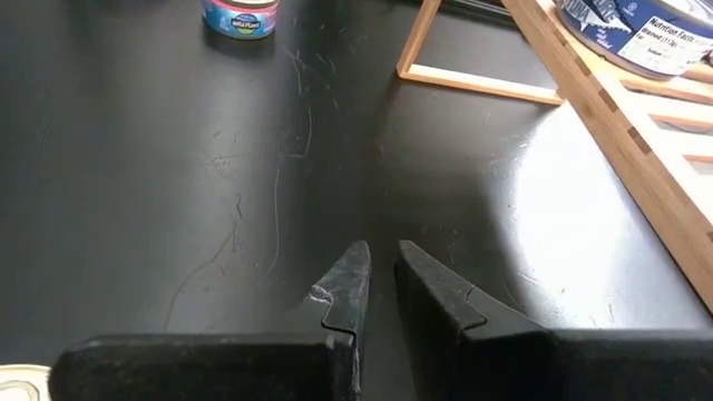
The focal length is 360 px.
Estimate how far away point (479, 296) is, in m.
0.071
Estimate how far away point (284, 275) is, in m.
0.254
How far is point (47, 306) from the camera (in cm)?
20.4
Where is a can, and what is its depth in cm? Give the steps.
Location: (243, 20)
Edge pixels: (205, 20), (275, 20)
Span in the image = 275 - 205 = 70 px
Real span ≈ 7.3 cm
Distance = focal length × real span / span in the image = 360 × 7.3 / 70 = 37.5 cm
